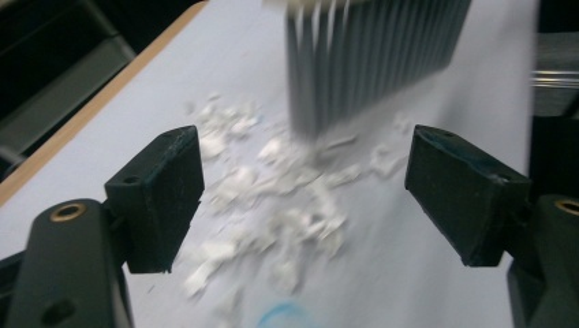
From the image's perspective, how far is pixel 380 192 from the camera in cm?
21.6

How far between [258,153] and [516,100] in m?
0.216

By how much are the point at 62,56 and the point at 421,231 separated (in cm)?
184.8

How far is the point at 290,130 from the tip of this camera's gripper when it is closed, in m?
0.178

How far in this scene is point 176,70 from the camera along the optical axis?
432 millimetres

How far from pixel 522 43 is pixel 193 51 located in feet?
1.353

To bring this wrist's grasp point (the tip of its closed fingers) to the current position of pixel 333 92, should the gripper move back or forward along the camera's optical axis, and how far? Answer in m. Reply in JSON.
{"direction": "forward", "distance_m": 0.092}

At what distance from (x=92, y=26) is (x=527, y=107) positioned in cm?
191.0

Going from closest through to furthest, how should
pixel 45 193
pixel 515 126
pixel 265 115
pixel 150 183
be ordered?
pixel 150 183, pixel 515 126, pixel 265 115, pixel 45 193

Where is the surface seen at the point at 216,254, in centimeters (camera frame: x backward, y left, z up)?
(-22.3, 5.5, -6.8)

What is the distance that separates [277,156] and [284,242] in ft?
0.275

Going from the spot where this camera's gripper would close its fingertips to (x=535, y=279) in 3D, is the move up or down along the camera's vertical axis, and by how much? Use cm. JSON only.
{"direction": "down", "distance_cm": 3.0}

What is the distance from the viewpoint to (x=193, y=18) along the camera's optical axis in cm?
54.5

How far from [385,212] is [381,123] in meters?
0.086

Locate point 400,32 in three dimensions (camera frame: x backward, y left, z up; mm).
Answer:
(-196, -74, 88)

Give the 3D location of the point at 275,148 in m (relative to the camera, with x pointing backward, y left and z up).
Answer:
(-0.274, 0.013, 0.015)

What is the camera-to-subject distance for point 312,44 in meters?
0.173

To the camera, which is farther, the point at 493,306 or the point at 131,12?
the point at 131,12

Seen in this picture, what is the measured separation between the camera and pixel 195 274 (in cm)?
21.9

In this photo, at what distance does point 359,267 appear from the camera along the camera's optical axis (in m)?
0.188

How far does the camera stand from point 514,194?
68 mm

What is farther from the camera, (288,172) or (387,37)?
(288,172)

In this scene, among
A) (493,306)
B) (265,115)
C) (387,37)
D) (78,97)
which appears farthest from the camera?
(78,97)

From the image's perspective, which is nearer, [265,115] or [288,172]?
[288,172]

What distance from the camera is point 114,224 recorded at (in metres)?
0.071

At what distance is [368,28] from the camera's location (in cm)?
18.1

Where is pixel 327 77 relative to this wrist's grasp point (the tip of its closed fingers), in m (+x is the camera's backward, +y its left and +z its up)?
(-0.082, -0.019, 0.051)
